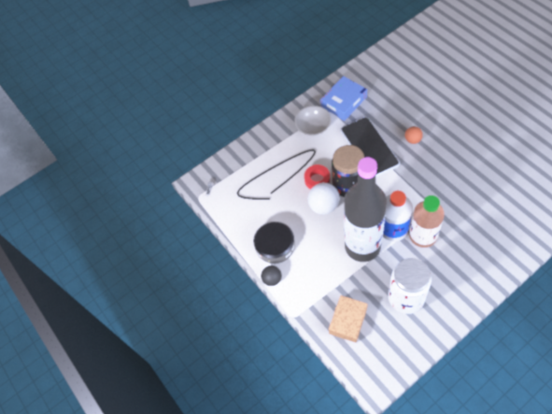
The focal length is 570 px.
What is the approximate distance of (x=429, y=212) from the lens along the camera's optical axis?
107.5 centimetres

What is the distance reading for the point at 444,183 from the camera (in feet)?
4.083

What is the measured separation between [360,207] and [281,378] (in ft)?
3.385

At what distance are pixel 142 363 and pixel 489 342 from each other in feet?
3.620

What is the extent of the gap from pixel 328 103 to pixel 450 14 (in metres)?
0.449

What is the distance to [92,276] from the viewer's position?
211.3 centimetres

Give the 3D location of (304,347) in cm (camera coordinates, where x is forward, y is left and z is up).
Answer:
(189.9, -9.6, -46.4)

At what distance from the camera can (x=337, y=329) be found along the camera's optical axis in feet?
3.540

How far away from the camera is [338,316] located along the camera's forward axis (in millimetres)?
1091

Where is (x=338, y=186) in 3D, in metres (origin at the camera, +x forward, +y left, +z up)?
(1.217, -0.133, 0.044)

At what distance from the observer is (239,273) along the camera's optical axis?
6.745 feet

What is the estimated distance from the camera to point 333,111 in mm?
1357

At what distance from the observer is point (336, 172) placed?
1176mm

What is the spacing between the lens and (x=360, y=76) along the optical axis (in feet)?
4.658

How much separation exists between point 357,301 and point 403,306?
0.087 meters

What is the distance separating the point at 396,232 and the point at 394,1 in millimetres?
1838

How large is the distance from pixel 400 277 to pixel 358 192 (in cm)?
17.5

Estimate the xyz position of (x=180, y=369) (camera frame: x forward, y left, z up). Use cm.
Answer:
(190.8, 31.4, -53.6)
